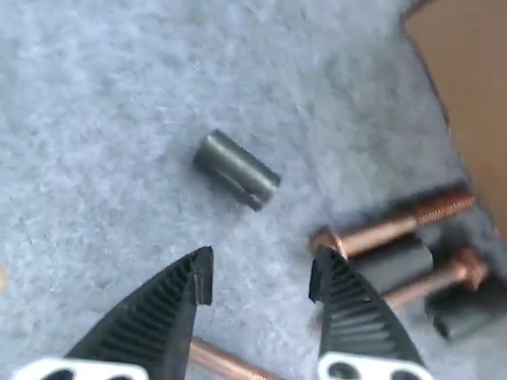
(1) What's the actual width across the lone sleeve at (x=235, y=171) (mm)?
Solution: 17 millimetres.
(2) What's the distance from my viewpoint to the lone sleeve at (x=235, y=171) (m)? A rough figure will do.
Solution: 0.14 metres.
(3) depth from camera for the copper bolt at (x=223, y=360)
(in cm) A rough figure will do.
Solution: 16 centimetres.
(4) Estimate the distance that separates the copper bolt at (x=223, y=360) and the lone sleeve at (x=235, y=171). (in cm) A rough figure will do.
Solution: 9 centimetres.
